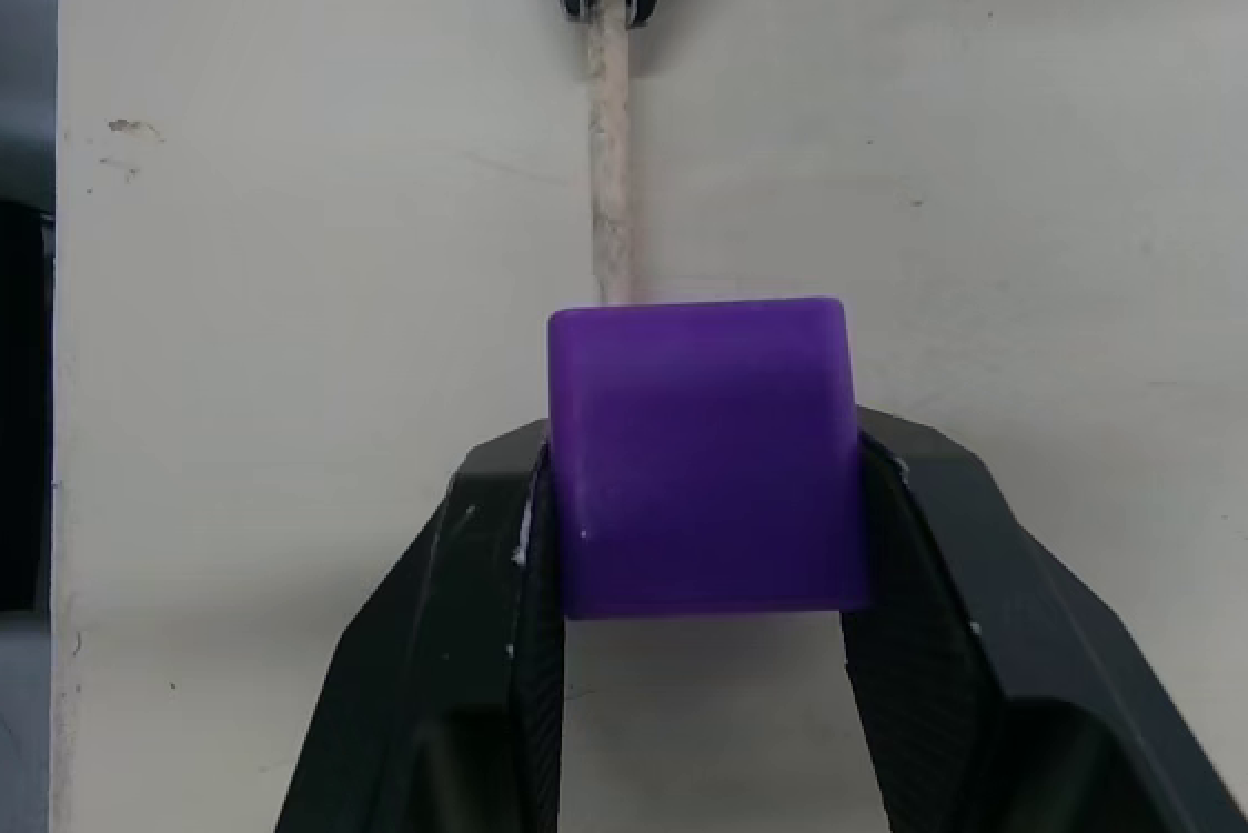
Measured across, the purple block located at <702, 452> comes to 2.8 centimetres.
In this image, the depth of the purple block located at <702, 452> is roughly 7.9 centimetres.
